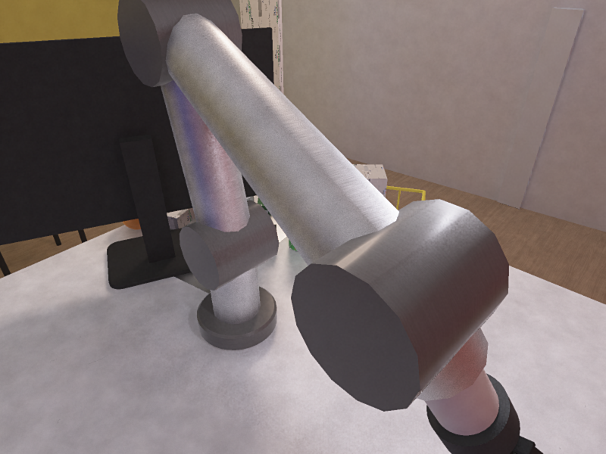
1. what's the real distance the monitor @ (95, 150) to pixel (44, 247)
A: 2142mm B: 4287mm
A
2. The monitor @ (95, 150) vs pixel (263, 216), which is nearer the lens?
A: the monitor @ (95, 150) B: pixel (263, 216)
B
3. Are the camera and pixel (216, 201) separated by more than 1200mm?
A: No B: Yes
A
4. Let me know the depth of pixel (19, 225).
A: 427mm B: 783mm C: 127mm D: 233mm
B
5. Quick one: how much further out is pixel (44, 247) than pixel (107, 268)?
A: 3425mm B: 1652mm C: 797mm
B
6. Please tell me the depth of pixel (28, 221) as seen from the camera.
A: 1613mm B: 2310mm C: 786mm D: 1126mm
C
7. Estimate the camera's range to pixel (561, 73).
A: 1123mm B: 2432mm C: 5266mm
B
